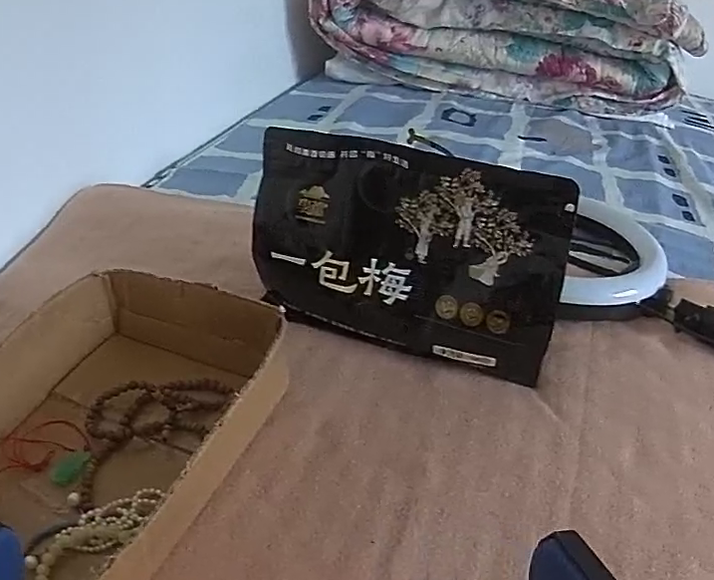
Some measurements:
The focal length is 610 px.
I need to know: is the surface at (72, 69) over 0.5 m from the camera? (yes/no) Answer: Yes
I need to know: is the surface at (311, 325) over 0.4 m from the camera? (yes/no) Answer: Yes
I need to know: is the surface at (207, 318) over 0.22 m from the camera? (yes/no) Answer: Yes
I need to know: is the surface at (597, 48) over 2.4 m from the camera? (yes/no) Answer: No
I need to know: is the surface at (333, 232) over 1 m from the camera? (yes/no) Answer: No
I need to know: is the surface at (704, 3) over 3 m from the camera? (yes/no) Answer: No
